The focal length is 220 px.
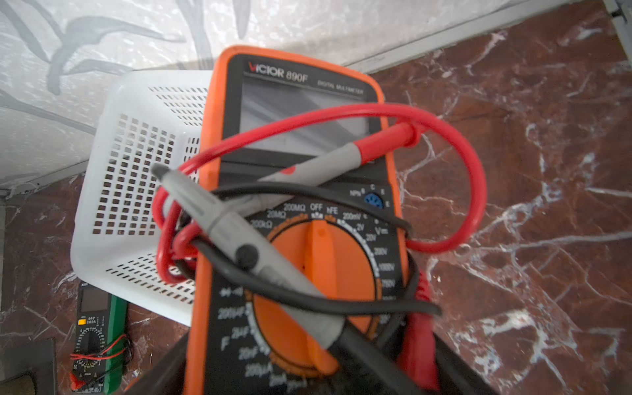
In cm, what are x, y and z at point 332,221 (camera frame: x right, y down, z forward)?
(0.9, 0.8, 8.1)

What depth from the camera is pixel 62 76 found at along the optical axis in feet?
0.96

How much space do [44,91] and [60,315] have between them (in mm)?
393

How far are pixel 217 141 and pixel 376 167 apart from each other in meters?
0.06

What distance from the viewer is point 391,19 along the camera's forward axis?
0.30m

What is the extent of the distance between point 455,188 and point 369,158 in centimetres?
25.5

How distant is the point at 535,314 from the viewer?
0.25 m

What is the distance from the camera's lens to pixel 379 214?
8.5 centimetres

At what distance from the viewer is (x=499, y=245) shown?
0.26m

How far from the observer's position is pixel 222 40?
287 mm

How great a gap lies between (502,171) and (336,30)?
0.892 ft

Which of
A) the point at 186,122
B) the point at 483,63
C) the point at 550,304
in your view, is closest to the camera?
the point at 550,304

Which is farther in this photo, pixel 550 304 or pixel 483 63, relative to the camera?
pixel 483 63

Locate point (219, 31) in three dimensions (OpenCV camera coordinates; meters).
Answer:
(-0.110, -0.192, 0.274)

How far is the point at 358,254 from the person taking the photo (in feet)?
0.27

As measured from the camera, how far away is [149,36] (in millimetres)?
265

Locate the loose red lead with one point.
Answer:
(473,178)

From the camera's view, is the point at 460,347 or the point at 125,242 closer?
the point at 460,347
